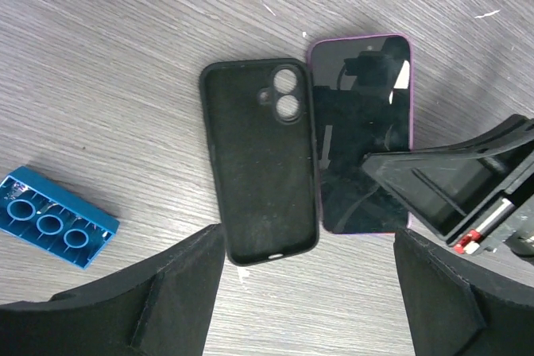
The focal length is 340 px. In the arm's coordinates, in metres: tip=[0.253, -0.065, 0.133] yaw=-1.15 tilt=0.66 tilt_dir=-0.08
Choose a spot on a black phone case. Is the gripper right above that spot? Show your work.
Black phone case: at (260, 159)
Spot straight below the gripper: (255, 172)
Offset right in the picture ~ 0.004 m
Offset up in the picture ~ 0.009 m
Picture right, in the arm's axes = (cos(yaw), sin(yaw)) = (cos(-1.15), sin(-1.15)) = (0.408, -0.913)
Picture up, in the arm's axes = (-sin(yaw), cos(yaw)) = (0.913, 0.408)
Move = offset right * picture right + offset up * picture up = 0.004 * (0.408, -0.913) + 0.009 * (0.913, 0.408) = (0.010, 0.000) m
Target = tip + move = (0.253, -0.065) + (0.010, 0.000) = (0.263, -0.065) m
Length of the move = sqrt(0.010**2 + 0.000**2) = 0.010 m
Lined up (within 0.02 m)? 0.010 < 0.02, so yes
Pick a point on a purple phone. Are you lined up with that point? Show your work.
Purple phone: at (363, 135)
Spot straight below the gripper: (255, 172)
Offset right in the picture ~ 0.081 m
Offset up in the picture ~ 0.024 m
Picture right, in the arm's axes = (cos(yaw), sin(yaw)) = (cos(-1.15), sin(-1.15)) = (0.408, -0.913)
Picture up, in the arm's axes = (-sin(yaw), cos(yaw)) = (0.913, 0.408)
Move = offset right * picture right + offset up * picture up = 0.081 * (0.408, -0.913) + 0.024 * (0.913, 0.408) = (0.055, -0.064) m
Target = tip + move = (0.253, -0.065) + (0.055, -0.064) = (0.308, -0.129) m
Length of the move = sqrt(0.055**2 + (-0.064)**2) = 0.084 m
Lined up (within 0.02 m)? 0.084 >= 0.02, so no
